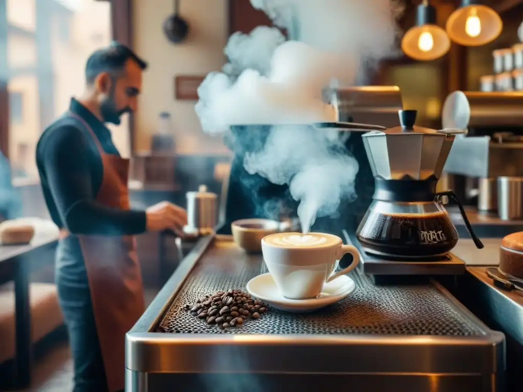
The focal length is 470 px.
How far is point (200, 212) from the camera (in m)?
1.726
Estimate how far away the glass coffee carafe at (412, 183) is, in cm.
95.8
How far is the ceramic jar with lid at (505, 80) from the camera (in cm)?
366.8
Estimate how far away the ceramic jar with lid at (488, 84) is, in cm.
393.6
